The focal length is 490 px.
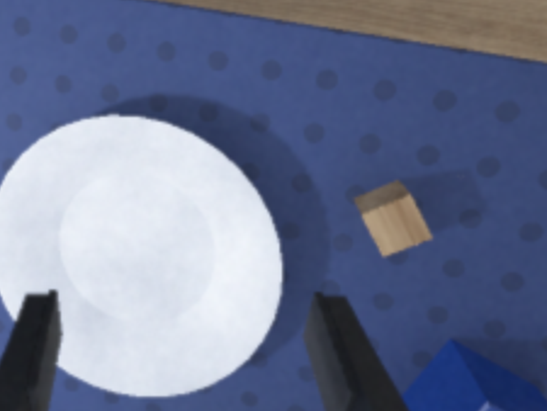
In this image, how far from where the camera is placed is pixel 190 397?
361 mm

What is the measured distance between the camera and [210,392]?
1.178 ft

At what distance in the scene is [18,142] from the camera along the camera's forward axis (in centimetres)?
29.5

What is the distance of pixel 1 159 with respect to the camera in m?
0.299

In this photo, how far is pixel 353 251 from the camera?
323 mm

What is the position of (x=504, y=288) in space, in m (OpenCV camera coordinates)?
(0.125, 0.044, 0.331)

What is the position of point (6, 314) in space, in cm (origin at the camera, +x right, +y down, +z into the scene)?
(-19.7, 8.2, 34.0)

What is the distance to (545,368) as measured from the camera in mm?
349

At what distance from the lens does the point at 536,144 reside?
0.992ft

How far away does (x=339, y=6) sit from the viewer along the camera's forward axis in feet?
2.865
